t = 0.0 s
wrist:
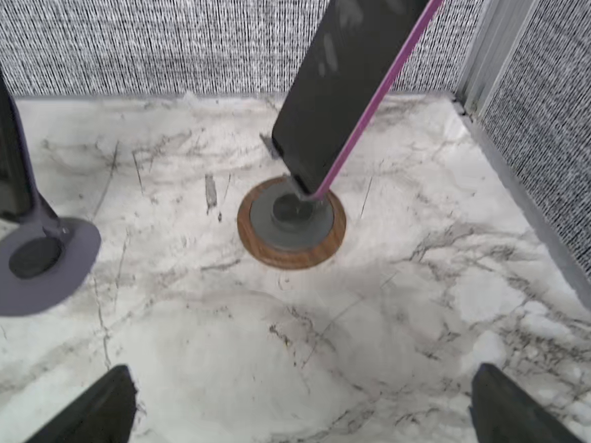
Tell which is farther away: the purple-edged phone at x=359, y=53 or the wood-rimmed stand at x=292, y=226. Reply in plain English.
The wood-rimmed stand is the farther one.
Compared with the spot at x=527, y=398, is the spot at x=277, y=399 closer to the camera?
no
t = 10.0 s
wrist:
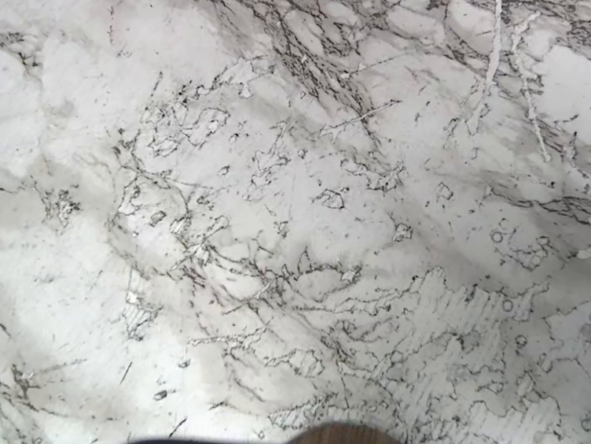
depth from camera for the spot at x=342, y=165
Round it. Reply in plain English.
Roughly 27 cm from the viewpoint.
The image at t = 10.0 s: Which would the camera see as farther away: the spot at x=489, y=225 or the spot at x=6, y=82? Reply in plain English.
The spot at x=6, y=82, it's more distant.
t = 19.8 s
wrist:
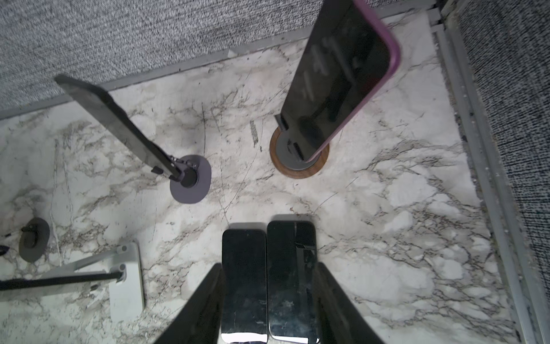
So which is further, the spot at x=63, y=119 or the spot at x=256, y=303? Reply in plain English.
The spot at x=63, y=119.
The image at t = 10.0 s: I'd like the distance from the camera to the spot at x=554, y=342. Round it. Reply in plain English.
24 cm from the camera.
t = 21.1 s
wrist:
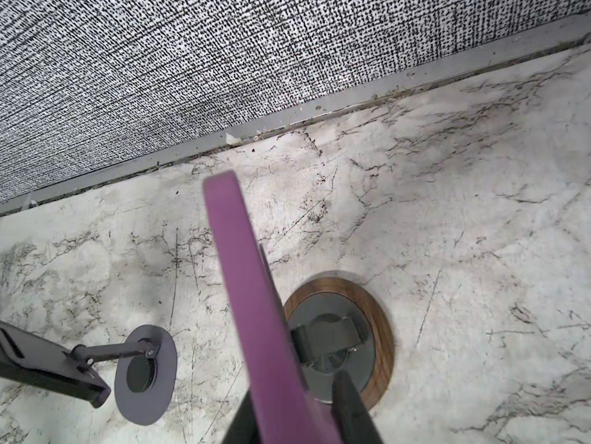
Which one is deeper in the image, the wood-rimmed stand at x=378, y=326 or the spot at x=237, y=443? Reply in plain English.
the wood-rimmed stand at x=378, y=326
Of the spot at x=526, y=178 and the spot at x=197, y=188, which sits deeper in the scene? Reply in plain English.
The spot at x=197, y=188 is deeper.
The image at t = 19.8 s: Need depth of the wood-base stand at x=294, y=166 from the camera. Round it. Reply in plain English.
I'd say 29 cm.
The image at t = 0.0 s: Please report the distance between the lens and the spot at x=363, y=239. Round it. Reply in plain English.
Around 29 cm.
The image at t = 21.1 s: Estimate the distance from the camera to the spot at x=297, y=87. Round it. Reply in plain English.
Around 31 cm.
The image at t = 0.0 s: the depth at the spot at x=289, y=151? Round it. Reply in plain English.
Somewhere near 24 cm.
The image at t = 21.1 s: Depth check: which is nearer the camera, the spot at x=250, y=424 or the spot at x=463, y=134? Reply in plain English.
It looks like the spot at x=250, y=424 is nearer.
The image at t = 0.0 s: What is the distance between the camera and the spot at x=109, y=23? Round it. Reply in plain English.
Roughly 38 cm.
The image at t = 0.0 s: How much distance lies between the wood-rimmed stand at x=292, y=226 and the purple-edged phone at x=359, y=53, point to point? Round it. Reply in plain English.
I'd say 14 cm.
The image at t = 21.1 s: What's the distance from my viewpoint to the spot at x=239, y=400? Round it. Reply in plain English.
That's 26 cm.
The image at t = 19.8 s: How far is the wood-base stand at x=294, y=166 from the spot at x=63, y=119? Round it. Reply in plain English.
About 56 cm.
